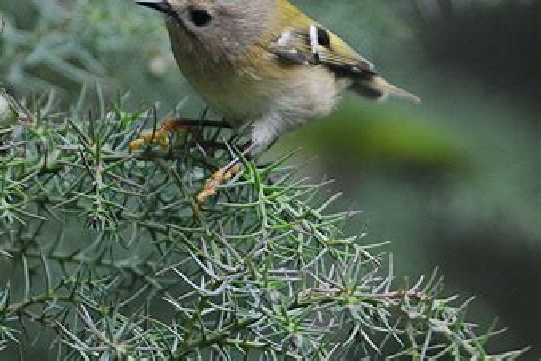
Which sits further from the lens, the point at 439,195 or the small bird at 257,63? point at 439,195
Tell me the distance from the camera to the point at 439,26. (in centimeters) 79.5
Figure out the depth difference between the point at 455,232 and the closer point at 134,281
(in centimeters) 25.8
